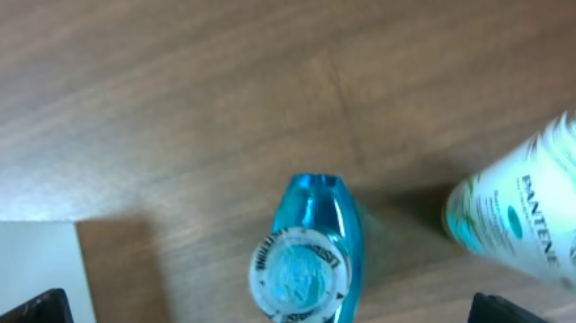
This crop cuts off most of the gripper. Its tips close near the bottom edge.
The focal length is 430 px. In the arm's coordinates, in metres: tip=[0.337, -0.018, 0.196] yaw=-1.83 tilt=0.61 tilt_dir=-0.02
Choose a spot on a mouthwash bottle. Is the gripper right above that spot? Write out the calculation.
Mouthwash bottle: at (305, 267)
Spot straight below the gripper: (299, 288)
Offset right in the image ≈ 0.001 m
Offset up in the image ≈ 0.007 m
Image right, in the arm's axes = (cos(yaw), sin(yaw)) = (cos(-1.83), sin(-1.83)) = (-0.256, -0.967)
Image up, in the arm's axes = (-sin(yaw), cos(yaw)) = (0.967, -0.256)
Move = offset right × image right + offset up × image up = 0.001 × (-0.256, -0.967) + 0.007 × (0.967, -0.256) = (0.007, -0.003) m
Goal = tip + move = (0.337, -0.018) + (0.007, -0.003) = (0.344, -0.021) m
Length of the move = √(0.007² + (-0.003)²) = 0.008 m
Lined up (within 0.02 m)? 0.008 < 0.02, so yes
